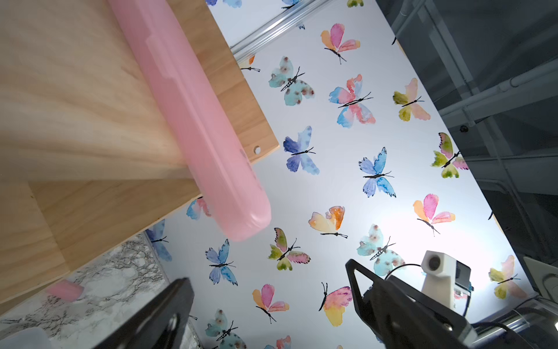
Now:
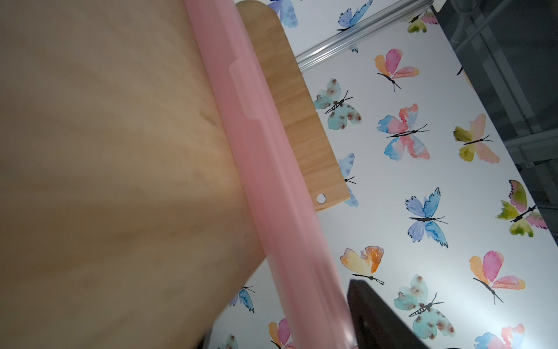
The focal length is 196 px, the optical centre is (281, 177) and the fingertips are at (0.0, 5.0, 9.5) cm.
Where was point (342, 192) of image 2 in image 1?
[272, 142]
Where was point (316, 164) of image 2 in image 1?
[249, 122]
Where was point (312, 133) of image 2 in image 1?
[243, 97]
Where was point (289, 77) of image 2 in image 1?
[219, 50]
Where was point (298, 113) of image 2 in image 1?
[230, 81]
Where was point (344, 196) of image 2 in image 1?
[274, 144]
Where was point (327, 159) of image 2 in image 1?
[257, 117]
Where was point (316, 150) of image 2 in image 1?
[247, 110]
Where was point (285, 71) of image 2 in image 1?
[215, 45]
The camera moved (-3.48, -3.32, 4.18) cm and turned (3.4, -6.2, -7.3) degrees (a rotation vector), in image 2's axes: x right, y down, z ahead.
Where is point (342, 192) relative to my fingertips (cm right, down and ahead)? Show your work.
Match in image 1: (272, 142)
Lens distortion: small
Without the rotation = (272, 142) rotated by (-3.4, 6.2, 7.3) degrees = (297, 154)
Disparity in x = 297 - 342 = -45 px
Pixels from centre = 297 - 281 = 16 px
Depth = (focal length * move right - pixels from centre * move ahead) / disparity = (196 * (-3.48) - 16 * 4.18) / (-45) = (-682.08 - 66.88) / (-45) = -748.96 / (-45) = 16.6 cm
Right of the camera ≈ 5.1 cm
Down from the camera ≈ 1.1 cm
Offset = (right, down, depth) - fingertips = (5.1, 1.1, 16.6) - (0.0, 5.0, 9.5) = (5.1, -3.9, 7.1) cm
Would closing now pinch that exact spot? no
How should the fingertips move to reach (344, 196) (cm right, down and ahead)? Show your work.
Match in image 1: (274, 144)
Lens distortion: small
Without the rotation = (274, 144) rotated by (-3.4, 6.2, 7.3) degrees = (299, 156)
Disparity in x = 299 - 344 = -45 px
Pixels from centre = 299 - 281 = 18 px
Depth = (focal length * move right - pixels from centre * move ahead) / disparity = (196 * (-3.48) - 18 * 4.18) / (-45) = (-682.08 - 75.24) / (-45) = -757.32 / (-45) = 16.8 cm
Right of the camera = (x - centre x) * depth / focal length = (344 - 281) * 16.8 / 196 = 5.4 cm
Down from the camera = (y - centre y) * depth / focal length = (196 - 177) * 16.8 / 196 = 1.6 cm
Offset = (right, down, depth) - fingertips = (5.4, 1.6, 16.8) - (0.0, 5.0, 9.5) = (5.4, -3.4, 7.3) cm
Would closing now pinch that exact spot? no
